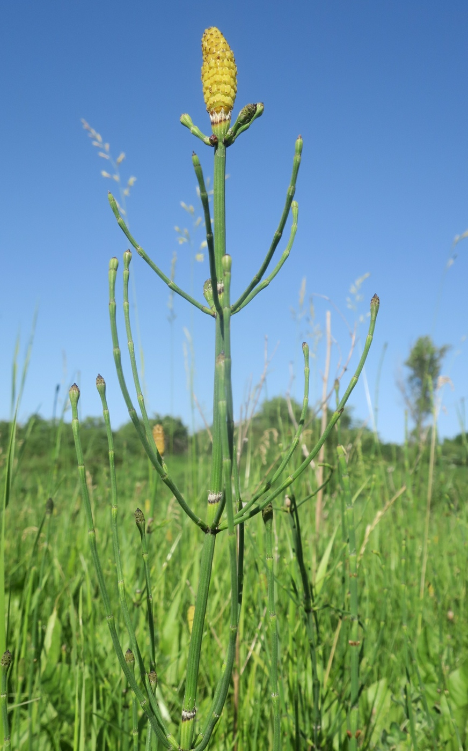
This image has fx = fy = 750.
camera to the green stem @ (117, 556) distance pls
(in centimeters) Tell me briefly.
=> The depth at the green stem @ (117, 556) is 16.6 centimeters.
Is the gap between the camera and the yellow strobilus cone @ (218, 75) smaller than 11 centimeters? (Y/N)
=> N
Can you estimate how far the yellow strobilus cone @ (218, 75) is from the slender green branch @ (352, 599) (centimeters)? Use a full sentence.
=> The slender green branch @ (352, 599) and the yellow strobilus cone @ (218, 75) are 14.5 centimeters apart.
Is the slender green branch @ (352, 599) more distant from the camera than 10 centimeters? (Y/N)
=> Y
